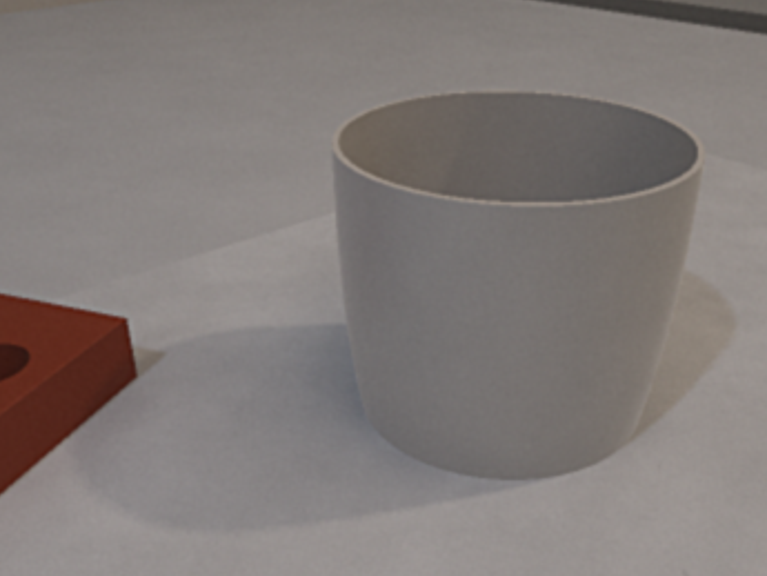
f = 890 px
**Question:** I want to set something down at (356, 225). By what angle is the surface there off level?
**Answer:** 89°

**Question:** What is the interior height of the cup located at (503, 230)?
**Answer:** 7.6 cm

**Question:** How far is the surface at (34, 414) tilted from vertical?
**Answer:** 0°

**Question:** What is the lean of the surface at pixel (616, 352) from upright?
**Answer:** 4°

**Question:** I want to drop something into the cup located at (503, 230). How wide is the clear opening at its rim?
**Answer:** 9.3 cm

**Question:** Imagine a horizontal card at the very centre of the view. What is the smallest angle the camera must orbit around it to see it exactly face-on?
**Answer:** 63°

